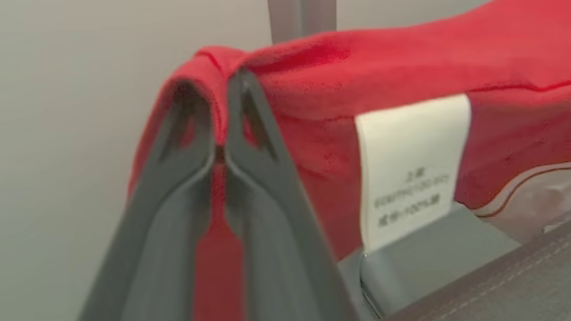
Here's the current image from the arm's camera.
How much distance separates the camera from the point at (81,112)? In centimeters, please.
36.5cm.
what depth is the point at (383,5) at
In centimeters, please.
44.6cm.
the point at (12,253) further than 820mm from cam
No.
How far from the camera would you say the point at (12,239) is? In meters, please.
0.409m.
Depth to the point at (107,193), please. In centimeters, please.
42.5cm.
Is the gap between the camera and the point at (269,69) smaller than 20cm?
Yes.
